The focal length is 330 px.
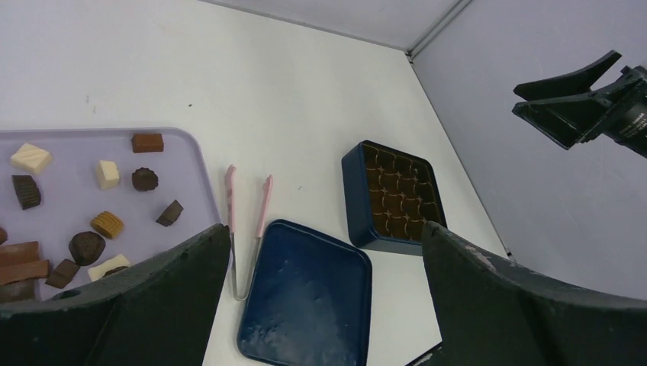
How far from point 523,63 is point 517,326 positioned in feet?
2.97

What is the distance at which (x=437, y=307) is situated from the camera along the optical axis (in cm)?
12.4

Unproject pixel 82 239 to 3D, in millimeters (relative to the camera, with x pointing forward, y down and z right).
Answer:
(333, 57, -251)

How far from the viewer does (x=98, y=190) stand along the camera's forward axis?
374mm

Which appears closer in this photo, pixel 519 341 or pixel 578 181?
pixel 519 341

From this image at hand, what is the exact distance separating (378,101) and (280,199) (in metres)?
0.39

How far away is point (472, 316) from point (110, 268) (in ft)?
1.17

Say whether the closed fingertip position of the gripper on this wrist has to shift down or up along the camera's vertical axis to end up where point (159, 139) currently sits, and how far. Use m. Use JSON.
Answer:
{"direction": "up", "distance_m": 0.076}

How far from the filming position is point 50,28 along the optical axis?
429 millimetres

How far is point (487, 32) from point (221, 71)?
699mm

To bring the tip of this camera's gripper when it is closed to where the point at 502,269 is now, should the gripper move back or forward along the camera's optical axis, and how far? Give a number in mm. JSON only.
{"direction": "back", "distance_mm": 61}

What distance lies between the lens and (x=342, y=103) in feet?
2.29

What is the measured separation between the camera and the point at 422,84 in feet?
3.35

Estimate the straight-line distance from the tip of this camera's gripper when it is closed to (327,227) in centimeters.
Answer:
38.6

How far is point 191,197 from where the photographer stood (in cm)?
43.0

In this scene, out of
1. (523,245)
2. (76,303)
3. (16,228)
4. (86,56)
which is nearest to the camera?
(76,303)

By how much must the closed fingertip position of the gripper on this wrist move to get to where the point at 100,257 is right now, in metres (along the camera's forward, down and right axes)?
(0.199, 0.060, -0.241)

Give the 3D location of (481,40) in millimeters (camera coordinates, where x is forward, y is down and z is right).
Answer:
(871, -382, 406)

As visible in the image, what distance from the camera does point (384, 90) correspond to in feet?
2.65

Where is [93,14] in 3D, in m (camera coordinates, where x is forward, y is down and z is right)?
(0.473, -0.245, -0.341)

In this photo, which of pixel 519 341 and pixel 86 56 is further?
pixel 86 56

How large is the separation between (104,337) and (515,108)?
1.542ft

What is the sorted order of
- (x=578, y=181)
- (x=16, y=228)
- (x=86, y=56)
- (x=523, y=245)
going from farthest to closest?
1. (x=523, y=245)
2. (x=578, y=181)
3. (x=86, y=56)
4. (x=16, y=228)

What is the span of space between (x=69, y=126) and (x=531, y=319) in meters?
0.49

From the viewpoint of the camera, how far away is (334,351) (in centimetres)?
44.5

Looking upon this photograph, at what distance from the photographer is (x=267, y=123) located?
561 mm

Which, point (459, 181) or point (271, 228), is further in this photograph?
point (459, 181)
